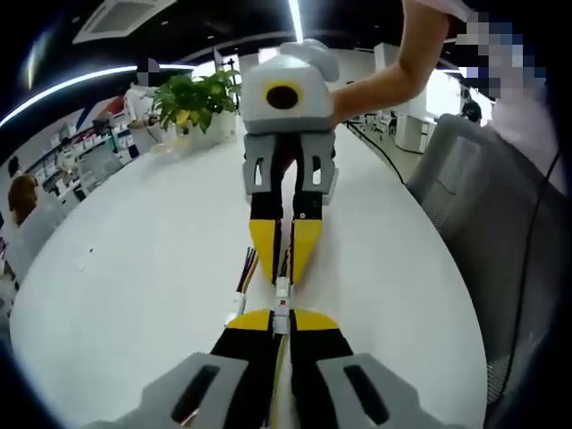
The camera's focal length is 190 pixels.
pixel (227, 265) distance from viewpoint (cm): 19
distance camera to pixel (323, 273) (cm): 17
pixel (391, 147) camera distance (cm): 310
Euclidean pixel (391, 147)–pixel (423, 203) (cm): 367
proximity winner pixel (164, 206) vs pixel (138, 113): pixel (164, 206)
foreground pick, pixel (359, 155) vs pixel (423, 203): pixel (423, 203)
